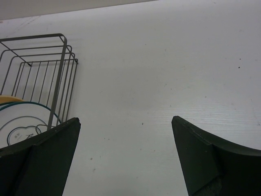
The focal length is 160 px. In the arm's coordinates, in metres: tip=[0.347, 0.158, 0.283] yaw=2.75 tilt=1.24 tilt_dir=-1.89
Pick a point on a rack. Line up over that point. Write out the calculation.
Rack: at (61, 61)
Going straight down, the gripper lands at: (152, 143)
Gap right in the picture ~ -0.195 m
Gap up in the picture ~ 0.186 m
Picture right, in the arm's axes = (cos(yaw), sin(yaw)) = (cos(2.75), sin(2.75)) = (-0.924, 0.382)
Picture up, in the arm's axes = (-sin(yaw), cos(yaw)) = (-0.382, -0.924)
Move = gap right * picture right + gap up * picture up = -0.195 * (-0.924, 0.382) + 0.186 * (-0.382, -0.924) = (0.109, -0.246) m
Target = tip + move = (0.347, 0.158) + (0.109, -0.246) = (0.456, -0.088) m
Length of the move = sqrt(0.109**2 + (-0.246)**2) = 0.269 m
Lined up before the move (within 0.02 m)? 0.269 >= 0.02, so no
